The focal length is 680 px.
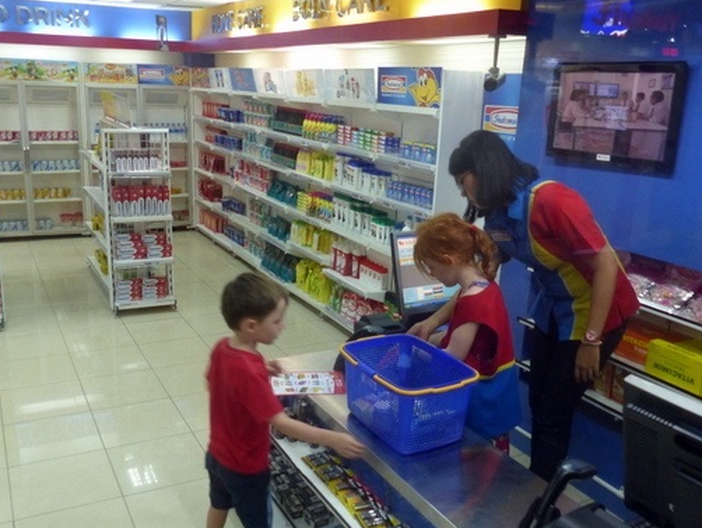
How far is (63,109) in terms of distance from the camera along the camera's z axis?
10162 millimetres

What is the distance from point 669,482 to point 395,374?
139 cm

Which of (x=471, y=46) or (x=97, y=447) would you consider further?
(x=471, y=46)

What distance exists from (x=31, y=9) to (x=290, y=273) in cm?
616

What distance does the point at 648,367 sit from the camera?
3432 mm

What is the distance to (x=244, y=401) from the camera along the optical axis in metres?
2.45

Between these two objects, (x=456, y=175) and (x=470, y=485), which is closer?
(x=470, y=485)

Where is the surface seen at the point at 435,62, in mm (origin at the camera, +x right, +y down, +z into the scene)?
(678, -1618, 5591)

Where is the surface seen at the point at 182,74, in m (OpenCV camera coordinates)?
(-2.60, -2.90, 10.55)

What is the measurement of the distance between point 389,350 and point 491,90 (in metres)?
2.31

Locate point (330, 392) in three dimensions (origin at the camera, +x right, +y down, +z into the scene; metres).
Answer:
(-0.08, 0.50, 2.63)

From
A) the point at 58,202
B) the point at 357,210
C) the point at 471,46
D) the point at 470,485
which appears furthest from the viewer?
the point at 58,202

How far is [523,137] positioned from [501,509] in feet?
8.96

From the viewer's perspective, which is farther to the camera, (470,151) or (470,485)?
(470,151)

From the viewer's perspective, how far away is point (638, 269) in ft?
12.1

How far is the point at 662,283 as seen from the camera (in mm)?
3516

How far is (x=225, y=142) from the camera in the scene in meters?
9.09

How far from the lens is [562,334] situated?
10.3 ft

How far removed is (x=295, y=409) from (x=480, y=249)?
1164 mm

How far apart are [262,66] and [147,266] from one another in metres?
3.39

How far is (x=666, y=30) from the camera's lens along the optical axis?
332 centimetres

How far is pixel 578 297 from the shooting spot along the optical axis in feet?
10.1

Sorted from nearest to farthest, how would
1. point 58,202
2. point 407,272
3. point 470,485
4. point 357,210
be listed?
point 470,485 → point 407,272 → point 357,210 → point 58,202
